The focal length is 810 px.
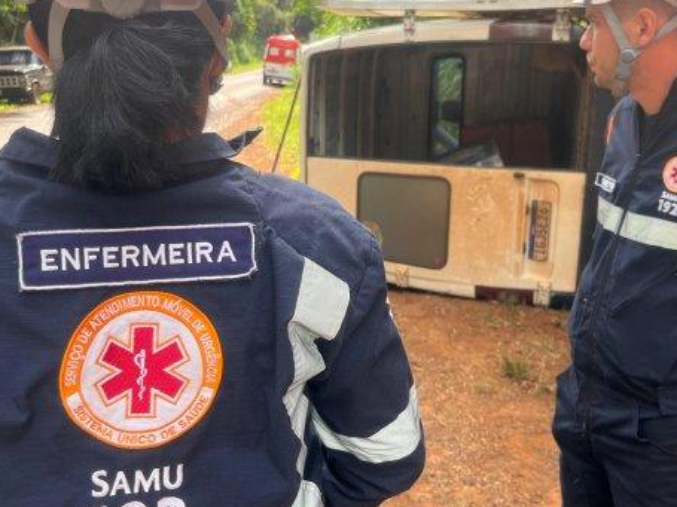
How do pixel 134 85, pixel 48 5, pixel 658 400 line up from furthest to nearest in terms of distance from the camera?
pixel 658 400 → pixel 48 5 → pixel 134 85

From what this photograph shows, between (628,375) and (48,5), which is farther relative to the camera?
(628,375)

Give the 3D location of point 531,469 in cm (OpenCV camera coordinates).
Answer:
(93, 104, 386)

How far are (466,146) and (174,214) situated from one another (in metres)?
6.84

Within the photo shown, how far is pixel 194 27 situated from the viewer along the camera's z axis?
4.20 ft

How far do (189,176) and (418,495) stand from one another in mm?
2805

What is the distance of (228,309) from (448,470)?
2.91 meters

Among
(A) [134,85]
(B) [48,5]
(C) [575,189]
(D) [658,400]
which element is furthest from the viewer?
(C) [575,189]

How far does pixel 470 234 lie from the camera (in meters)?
5.90

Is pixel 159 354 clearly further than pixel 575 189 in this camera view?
No

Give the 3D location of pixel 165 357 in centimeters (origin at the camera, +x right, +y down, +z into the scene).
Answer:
(-25, 15, 119)

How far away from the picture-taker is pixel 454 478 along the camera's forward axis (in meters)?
3.80

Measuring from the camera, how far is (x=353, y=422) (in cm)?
140

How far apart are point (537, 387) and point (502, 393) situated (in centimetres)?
23

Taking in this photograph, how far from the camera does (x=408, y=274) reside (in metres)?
6.29

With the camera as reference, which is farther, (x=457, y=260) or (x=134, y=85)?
(x=457, y=260)

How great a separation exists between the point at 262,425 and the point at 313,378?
13cm

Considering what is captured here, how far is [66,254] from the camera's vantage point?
3.83 ft

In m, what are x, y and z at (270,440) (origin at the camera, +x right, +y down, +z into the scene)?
(-0.11, 0.29, 1.26)

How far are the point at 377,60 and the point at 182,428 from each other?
263 inches

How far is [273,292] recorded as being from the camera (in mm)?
1216

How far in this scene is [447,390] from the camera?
474cm

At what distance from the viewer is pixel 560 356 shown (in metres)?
5.18
